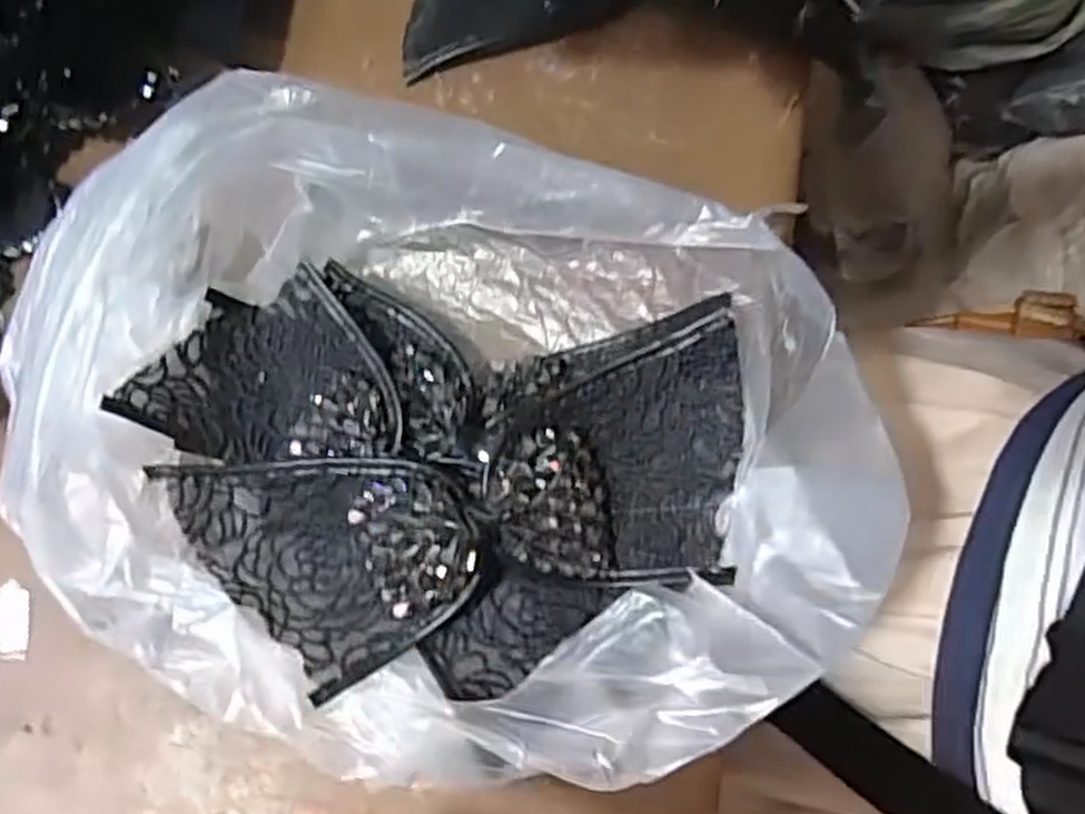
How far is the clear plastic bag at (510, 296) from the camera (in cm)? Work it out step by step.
Endpoints: (0, 485), (908, 491)
True size ≈ 31.6 cm
Size in the image = sqrt((908 - 0)^2 + (491 - 485)^2) = 908 px
Focal length ≈ 880 px
Depth = focal length * true size / size in the image = 880 * 31.6 / 908 = 30.6 cm
